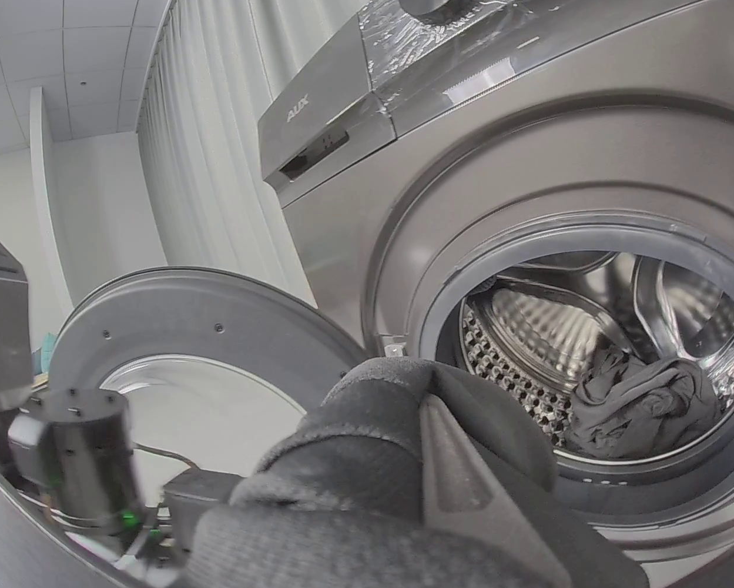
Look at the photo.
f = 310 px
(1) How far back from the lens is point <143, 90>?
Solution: 237.1 cm
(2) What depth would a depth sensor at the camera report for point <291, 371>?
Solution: 29.6 cm
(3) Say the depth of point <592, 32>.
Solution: 9.1 cm
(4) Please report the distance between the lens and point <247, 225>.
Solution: 153.8 cm
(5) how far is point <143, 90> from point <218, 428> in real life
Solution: 375.9 cm
